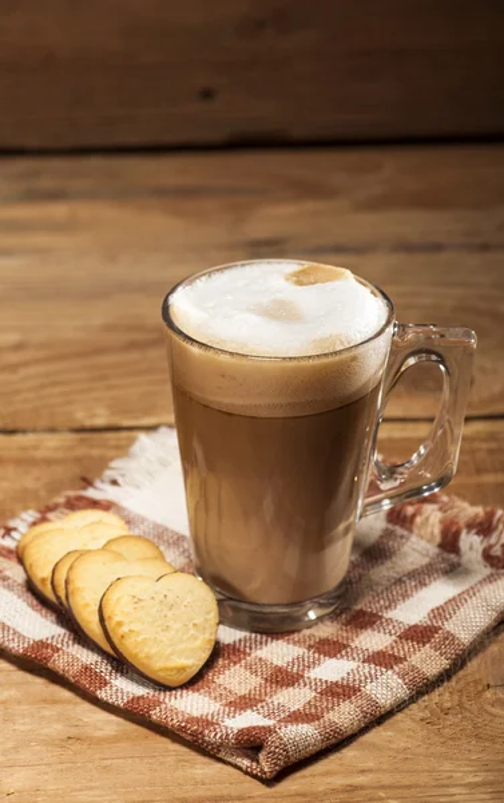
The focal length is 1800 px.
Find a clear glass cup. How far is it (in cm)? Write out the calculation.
Location: (300, 458)
Edge pixels: (206, 581), (404, 324)
Apparent span = √((404 - 206)² + (581 - 324)²) = 324 px
Actual span ≈ 11.9 cm
Depth = focal length · actual span / apparent span = 1800 · 11.9 / 324 = 66.1 cm
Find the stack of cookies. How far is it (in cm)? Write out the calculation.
Location: (122, 594)
Edge pixels: (31, 527), (207, 656)
Apparent span = √((207 - 31)² + (656 - 527)²) = 218 px
Actual span ≈ 7.8 cm
Depth = focal length · actual span / apparent span = 1800 · 7.8 / 218 = 64.4 cm
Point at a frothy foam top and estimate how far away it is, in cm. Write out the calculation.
Location: (277, 309)
Edge pixels: (170, 307), (387, 312)
Apparent span = √((387 - 170)² + (312 - 307)²) = 217 px
Actual span ≈ 7.7 cm
Depth = focal length · actual span / apparent span = 1800 · 7.7 / 217 = 63.9 cm
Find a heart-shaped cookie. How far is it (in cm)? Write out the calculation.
Location: (161, 625)
Edge pixels: (103, 596), (211, 649)
Apparent span = √((211 - 103)² + (649 - 596)²) = 120 px
Actual span ≈ 4.3 cm
Depth = focal length · actual span / apparent span = 1800 · 4.3 / 120 = 64.5 cm
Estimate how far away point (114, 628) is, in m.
0.63
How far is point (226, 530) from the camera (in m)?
0.67
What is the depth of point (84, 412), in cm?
82.4
